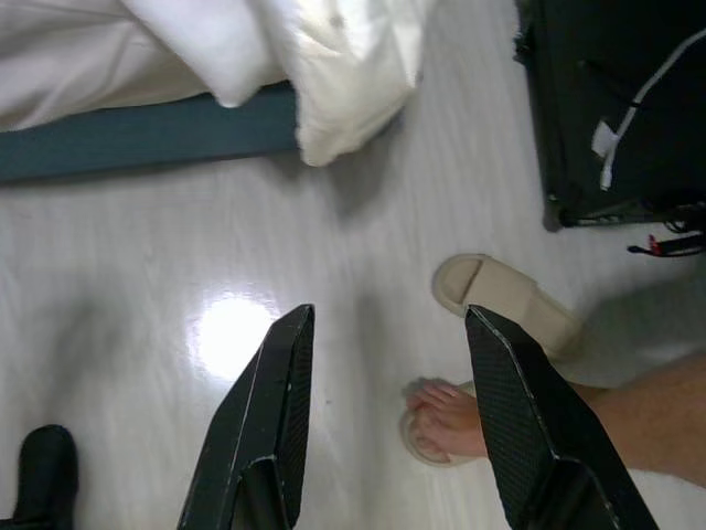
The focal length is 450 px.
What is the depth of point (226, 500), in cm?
6.1
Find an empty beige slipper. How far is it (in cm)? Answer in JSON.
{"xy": [502, 299], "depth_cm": 71.5}
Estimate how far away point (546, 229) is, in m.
0.794
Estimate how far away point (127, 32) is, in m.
0.366
